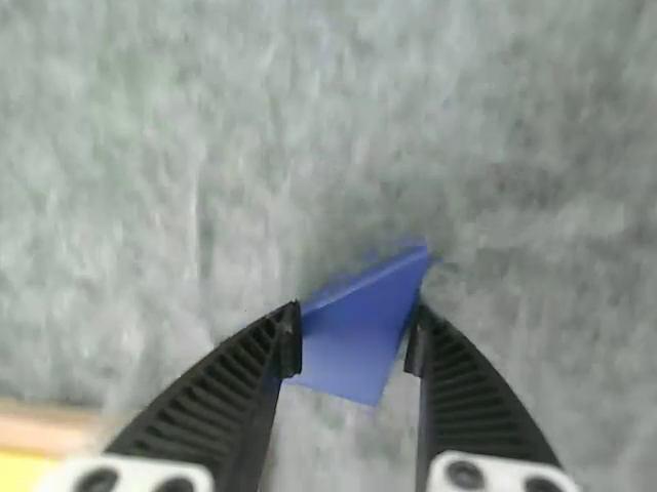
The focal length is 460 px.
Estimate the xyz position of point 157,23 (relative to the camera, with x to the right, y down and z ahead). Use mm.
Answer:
(-41, -51, 106)

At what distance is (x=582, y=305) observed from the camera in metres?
0.12

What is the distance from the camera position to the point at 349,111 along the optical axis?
109mm

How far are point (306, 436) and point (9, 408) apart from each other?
0.08 meters

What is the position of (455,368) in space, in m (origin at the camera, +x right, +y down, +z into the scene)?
(0.026, 0.027, 0.101)

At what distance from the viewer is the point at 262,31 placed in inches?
4.15

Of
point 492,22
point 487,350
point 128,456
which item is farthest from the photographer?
point 487,350

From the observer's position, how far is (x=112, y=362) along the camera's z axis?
0.13m

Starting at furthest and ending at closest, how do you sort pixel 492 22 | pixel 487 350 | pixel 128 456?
pixel 487 350
pixel 492 22
pixel 128 456

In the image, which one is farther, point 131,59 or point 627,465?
point 627,465

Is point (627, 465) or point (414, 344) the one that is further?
point (627, 465)

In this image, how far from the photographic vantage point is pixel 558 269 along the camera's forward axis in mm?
118

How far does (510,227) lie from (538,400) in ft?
0.17

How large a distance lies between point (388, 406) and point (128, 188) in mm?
91

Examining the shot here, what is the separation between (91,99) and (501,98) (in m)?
0.10

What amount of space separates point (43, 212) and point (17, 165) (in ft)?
0.04

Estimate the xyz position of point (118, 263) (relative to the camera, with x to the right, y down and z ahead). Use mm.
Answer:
(-58, 5, 122)

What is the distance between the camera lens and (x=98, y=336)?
128mm

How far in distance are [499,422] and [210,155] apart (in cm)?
8.6

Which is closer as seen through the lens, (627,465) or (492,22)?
(492,22)

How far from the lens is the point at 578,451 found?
0.13 metres

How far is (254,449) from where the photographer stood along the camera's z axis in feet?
0.29

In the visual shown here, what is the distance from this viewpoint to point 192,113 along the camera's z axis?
4.36 inches
